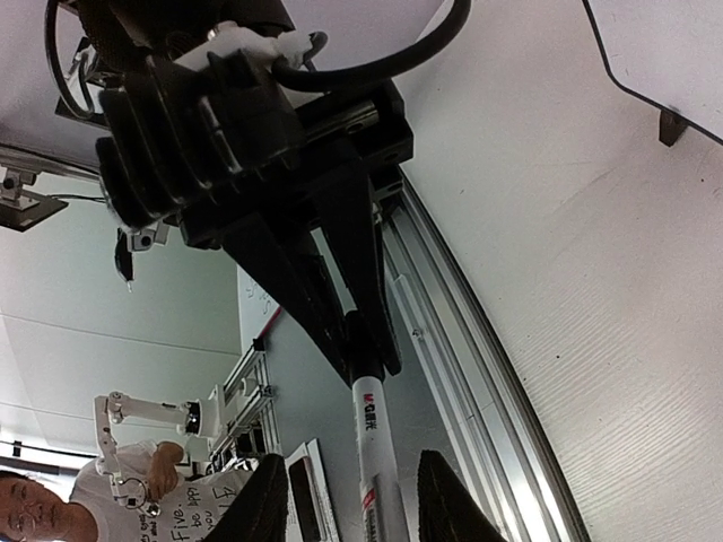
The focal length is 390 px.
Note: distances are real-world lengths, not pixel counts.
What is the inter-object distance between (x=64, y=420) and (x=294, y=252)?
303.9 cm

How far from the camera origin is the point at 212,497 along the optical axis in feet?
2.770

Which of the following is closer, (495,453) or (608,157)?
(608,157)

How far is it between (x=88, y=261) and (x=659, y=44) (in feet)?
5.651

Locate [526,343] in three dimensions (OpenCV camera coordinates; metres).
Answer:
(0.166, 0.068, 0.344)

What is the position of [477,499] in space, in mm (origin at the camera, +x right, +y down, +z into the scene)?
(123, 227, 331)

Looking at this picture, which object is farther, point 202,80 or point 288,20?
point 288,20

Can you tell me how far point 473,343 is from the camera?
0.394 meters

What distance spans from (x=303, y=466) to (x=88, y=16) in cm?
66.3

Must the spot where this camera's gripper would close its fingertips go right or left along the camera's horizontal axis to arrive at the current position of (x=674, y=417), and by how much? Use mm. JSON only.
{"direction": "right", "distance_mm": 240}

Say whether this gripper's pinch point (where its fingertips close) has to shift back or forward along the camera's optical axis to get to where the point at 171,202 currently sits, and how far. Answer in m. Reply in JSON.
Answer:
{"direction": "back", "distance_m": 0.036}

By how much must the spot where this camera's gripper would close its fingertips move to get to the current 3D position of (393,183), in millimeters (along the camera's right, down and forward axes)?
(16, -91, 76)

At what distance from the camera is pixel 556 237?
13.29 inches

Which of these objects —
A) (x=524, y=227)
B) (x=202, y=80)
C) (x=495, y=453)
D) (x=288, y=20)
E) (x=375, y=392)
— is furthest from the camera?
(x=524, y=227)

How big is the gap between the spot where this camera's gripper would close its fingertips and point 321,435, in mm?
544

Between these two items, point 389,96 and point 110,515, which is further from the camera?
point 110,515

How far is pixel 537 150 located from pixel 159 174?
403 millimetres

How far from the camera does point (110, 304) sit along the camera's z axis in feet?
4.940

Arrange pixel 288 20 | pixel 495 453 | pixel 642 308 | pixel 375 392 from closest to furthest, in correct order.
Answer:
pixel 375 392 < pixel 288 20 < pixel 642 308 < pixel 495 453

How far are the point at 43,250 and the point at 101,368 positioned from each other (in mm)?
865

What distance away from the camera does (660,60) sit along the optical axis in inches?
7.64

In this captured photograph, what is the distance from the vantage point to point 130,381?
1931 mm

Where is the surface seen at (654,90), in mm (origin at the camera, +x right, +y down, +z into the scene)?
(246, -148, 228)

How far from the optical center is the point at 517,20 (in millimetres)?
407

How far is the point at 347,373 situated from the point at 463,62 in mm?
510

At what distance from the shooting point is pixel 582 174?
1.047 ft

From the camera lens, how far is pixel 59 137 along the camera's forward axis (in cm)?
56.4
